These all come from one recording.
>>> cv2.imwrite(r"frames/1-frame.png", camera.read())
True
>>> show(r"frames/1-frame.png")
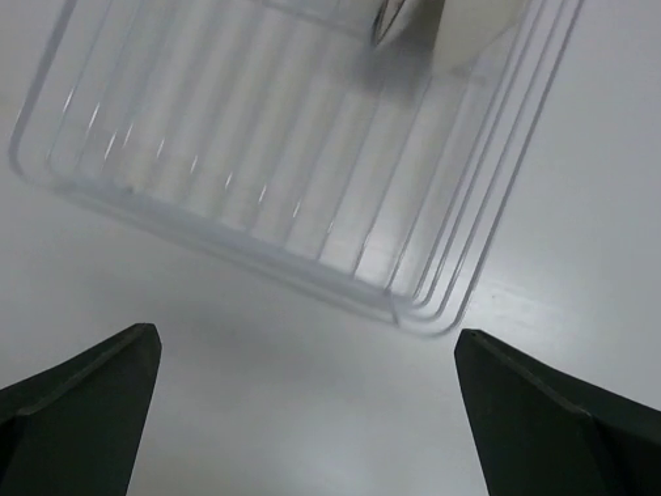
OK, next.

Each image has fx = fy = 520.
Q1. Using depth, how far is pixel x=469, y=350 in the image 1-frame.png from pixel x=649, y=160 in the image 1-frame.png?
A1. 0.379 m

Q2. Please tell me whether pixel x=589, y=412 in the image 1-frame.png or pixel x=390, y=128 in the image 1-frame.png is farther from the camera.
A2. pixel x=390, y=128 in the image 1-frame.png

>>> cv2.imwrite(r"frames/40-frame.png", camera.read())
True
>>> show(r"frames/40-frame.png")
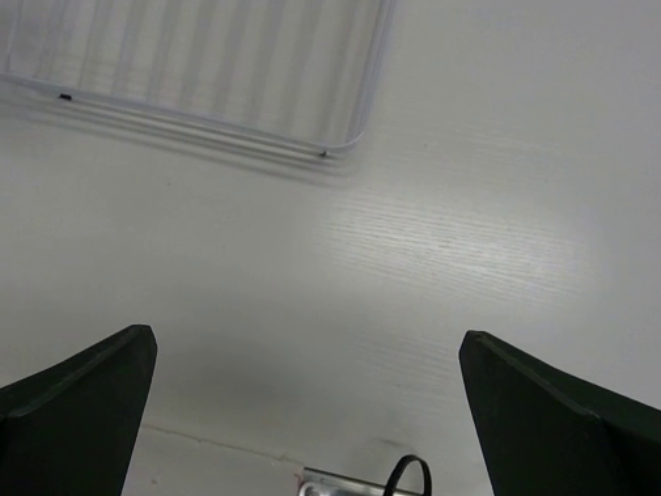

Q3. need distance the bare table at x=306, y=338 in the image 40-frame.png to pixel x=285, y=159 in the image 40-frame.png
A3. 0.152 m

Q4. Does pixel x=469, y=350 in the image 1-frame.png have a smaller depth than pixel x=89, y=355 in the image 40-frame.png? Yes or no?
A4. no

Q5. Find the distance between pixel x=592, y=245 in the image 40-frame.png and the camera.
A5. 0.425 m

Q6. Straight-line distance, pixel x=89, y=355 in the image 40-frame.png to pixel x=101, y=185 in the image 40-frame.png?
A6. 0.368 m

